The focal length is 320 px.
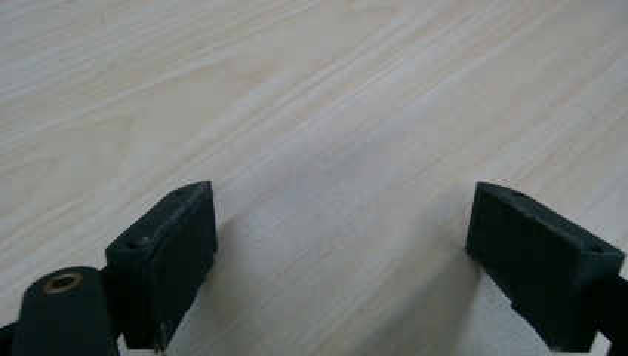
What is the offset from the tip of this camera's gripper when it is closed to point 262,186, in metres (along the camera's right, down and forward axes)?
(-0.029, -0.005, 0.005)

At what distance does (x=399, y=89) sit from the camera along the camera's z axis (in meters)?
0.139

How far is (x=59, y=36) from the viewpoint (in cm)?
15.4

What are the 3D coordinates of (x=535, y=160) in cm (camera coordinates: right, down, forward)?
(8.5, -0.7, 12.3)

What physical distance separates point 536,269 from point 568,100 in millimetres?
102

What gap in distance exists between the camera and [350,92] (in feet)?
0.453

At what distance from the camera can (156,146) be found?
0.415 ft

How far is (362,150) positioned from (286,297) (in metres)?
0.061

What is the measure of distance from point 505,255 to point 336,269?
0.161 ft

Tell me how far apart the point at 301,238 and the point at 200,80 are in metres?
0.084

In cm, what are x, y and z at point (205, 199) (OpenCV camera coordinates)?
(-2.8, 0.5, 8.2)

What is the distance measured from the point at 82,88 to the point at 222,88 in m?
0.062

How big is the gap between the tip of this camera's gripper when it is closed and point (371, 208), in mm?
11

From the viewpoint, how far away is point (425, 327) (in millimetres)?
98

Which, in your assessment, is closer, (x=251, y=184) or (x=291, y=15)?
(x=251, y=184)

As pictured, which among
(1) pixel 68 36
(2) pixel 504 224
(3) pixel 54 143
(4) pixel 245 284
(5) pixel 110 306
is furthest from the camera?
(1) pixel 68 36

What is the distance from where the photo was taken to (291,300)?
101 mm

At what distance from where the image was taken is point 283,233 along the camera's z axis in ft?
0.364

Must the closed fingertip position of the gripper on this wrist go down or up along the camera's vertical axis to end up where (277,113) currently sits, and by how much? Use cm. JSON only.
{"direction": "up", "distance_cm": 3.4}

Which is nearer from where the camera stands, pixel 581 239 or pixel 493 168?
pixel 581 239

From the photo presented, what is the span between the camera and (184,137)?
128 mm

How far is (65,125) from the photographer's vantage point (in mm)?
131

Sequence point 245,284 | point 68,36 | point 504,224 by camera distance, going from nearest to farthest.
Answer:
point 504,224 < point 245,284 < point 68,36

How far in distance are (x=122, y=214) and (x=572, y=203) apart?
0.162m

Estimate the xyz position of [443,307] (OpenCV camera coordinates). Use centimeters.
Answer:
(4.1, 4.1, 10.0)

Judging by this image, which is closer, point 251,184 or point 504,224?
point 504,224

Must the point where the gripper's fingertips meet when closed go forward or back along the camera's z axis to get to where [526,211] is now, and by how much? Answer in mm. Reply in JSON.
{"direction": "back", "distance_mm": 39}
